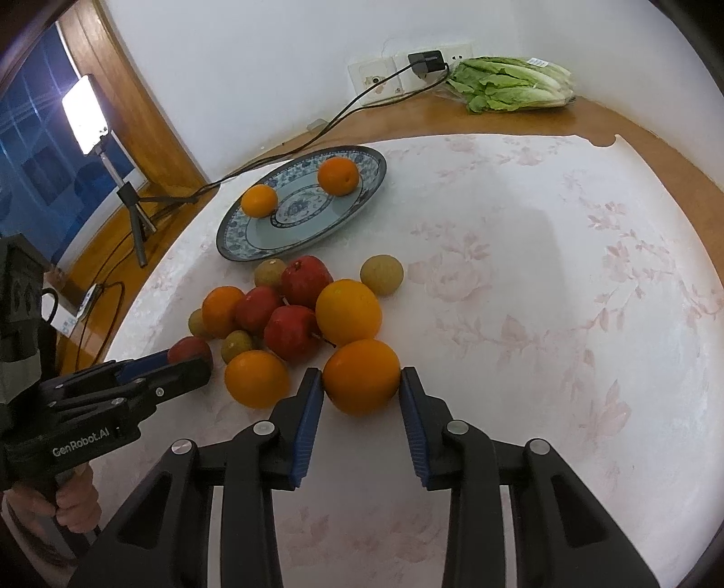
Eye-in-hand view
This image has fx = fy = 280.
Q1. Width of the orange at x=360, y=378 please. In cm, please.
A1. 3.3 cm

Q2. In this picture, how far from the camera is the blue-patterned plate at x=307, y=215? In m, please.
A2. 0.235 m

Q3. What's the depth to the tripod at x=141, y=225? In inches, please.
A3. 15.1 in

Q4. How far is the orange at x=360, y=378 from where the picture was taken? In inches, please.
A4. 4.1 in

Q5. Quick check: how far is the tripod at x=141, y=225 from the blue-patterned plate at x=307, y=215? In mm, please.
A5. 399 mm

